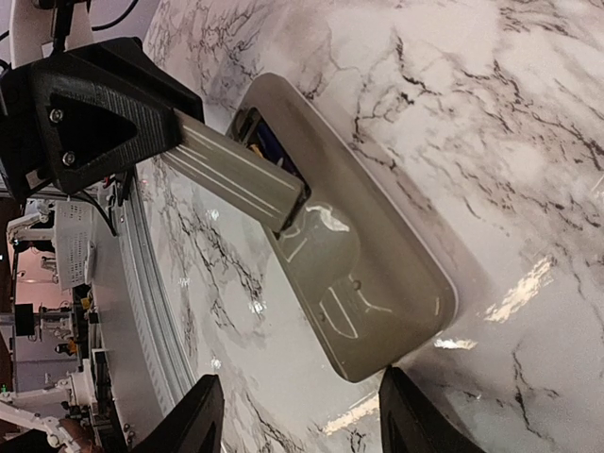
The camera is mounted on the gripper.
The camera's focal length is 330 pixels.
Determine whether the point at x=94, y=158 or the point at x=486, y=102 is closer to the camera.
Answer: The point at x=486, y=102, I think.
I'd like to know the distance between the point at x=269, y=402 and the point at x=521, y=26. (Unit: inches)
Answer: It comes to 7.6 inches.
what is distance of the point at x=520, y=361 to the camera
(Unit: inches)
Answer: Estimated at 2.7 inches.
